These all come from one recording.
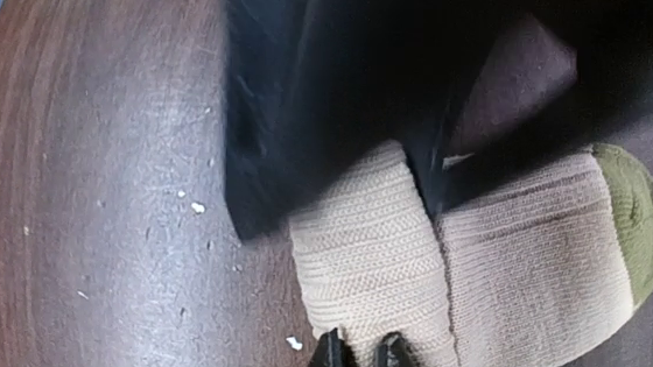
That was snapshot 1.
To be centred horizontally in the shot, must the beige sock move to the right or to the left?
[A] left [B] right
[A] left
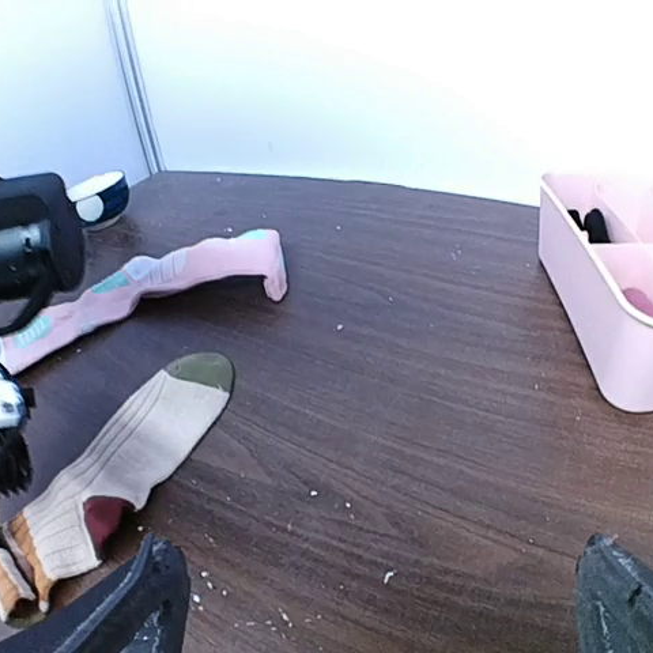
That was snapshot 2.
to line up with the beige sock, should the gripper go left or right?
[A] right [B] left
[B] left
